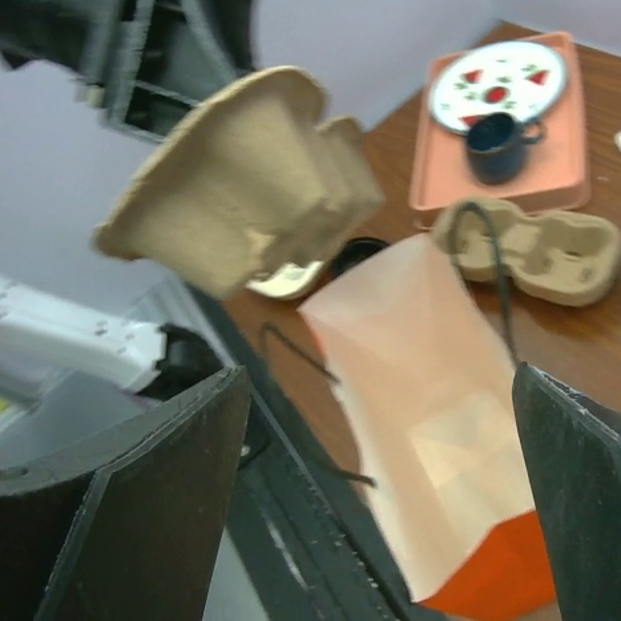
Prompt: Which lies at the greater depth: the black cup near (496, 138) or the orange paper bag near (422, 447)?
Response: The black cup.

